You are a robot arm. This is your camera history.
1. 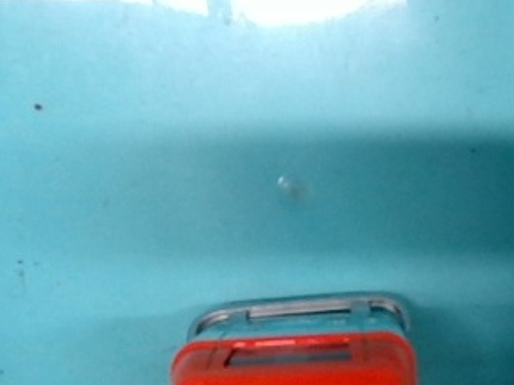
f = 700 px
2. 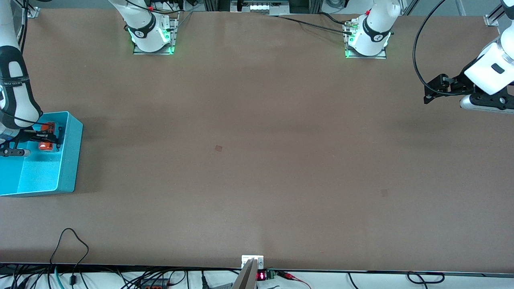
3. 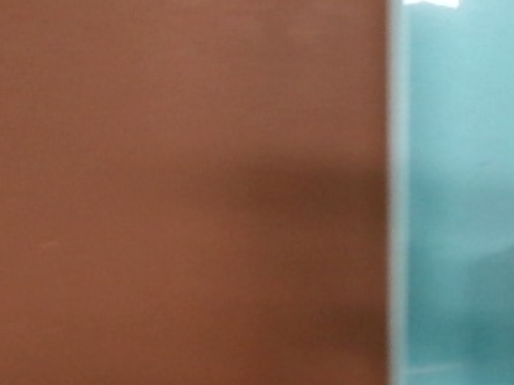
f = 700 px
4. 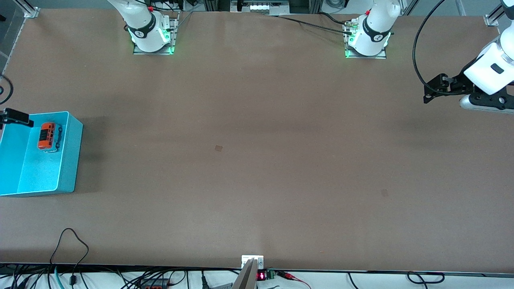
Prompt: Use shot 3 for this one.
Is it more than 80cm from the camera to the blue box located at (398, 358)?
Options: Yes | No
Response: No

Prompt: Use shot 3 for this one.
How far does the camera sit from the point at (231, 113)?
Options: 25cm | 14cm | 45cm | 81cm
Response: 45cm

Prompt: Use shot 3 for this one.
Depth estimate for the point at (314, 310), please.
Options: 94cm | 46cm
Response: 46cm

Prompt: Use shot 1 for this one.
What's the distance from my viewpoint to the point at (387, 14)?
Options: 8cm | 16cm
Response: 16cm

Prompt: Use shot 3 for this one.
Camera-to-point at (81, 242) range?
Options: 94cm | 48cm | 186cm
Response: 48cm

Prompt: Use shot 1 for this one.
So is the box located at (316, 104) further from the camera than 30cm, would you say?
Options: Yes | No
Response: No

